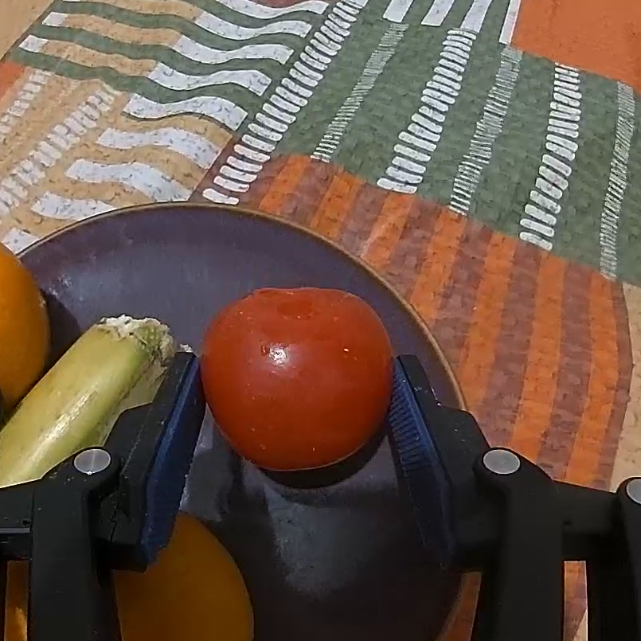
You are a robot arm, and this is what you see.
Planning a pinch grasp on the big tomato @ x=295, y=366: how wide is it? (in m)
0.042 m

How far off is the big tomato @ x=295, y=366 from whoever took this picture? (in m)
0.097 m

